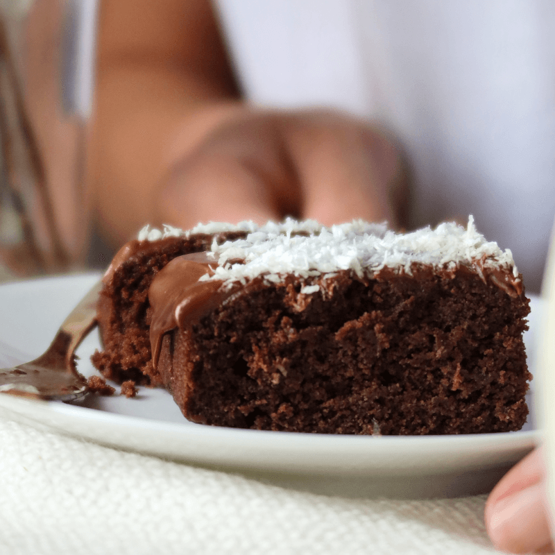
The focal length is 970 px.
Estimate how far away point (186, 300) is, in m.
0.208
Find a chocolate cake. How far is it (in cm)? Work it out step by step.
Position in the image: (322, 327)
Opposite edges: (100, 310), (523, 345)
Apparent span = sqrt((523 - 100)^2 + (345 - 310)^2) = 424 px
Actual span ≈ 9.5 cm
Distance from the camera = focal length * actual span / apparent span = 970 * 9.5 / 424 = 21.7 cm
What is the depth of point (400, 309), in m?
0.215
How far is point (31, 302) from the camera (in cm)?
29.0
